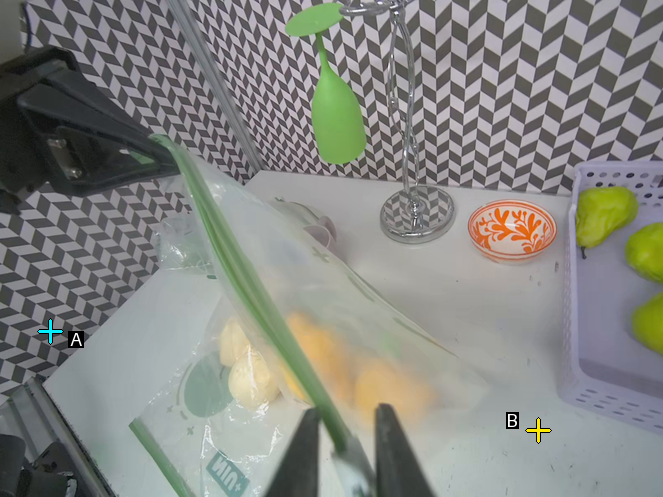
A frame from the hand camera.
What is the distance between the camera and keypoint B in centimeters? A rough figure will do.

30

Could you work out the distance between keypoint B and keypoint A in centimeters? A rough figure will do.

84

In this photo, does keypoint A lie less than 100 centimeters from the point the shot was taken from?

Yes

